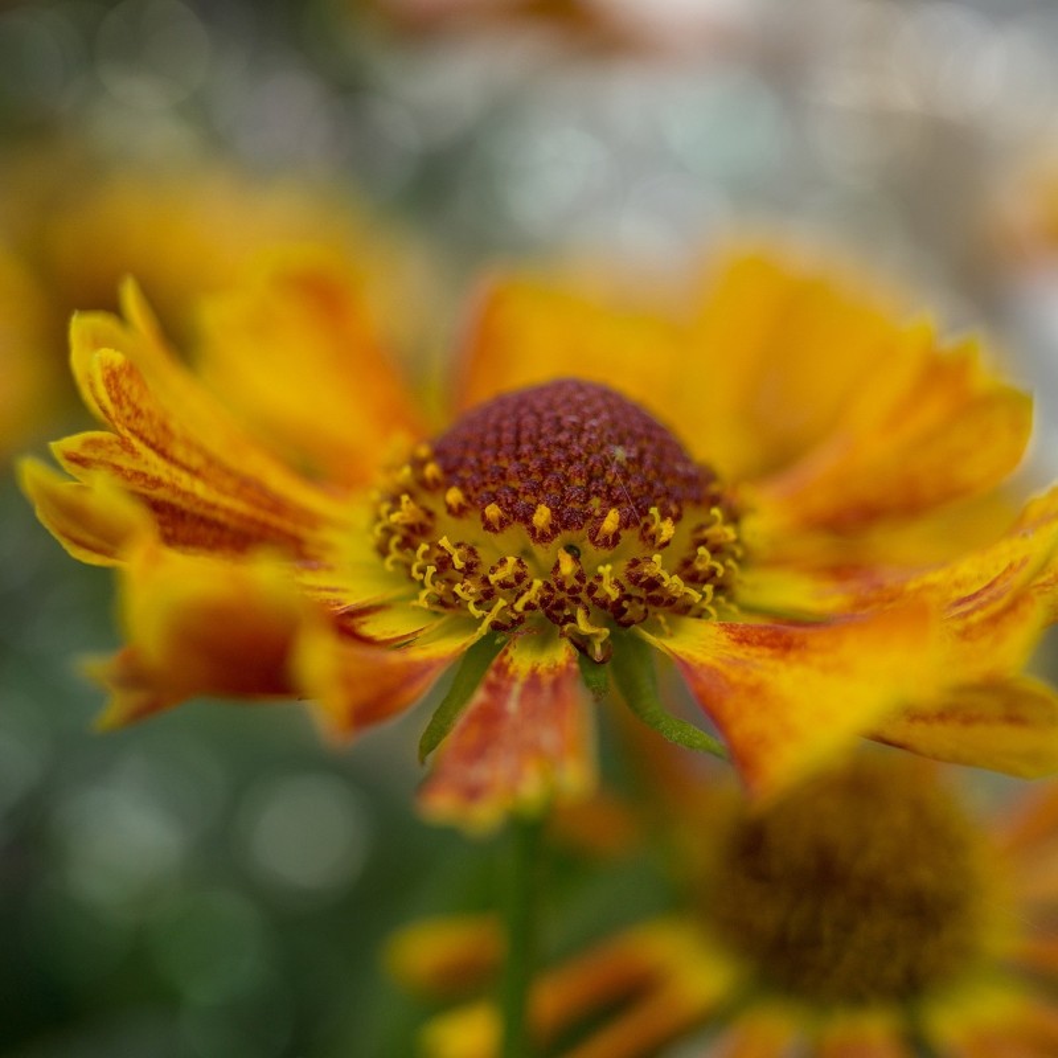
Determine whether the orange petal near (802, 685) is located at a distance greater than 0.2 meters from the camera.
No.
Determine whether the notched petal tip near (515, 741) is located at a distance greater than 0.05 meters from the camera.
Yes.
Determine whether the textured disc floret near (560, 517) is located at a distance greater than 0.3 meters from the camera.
No.
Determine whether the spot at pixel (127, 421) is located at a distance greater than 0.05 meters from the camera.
Yes.
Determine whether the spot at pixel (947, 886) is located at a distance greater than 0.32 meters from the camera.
No.
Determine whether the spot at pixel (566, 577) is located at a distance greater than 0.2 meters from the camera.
No.
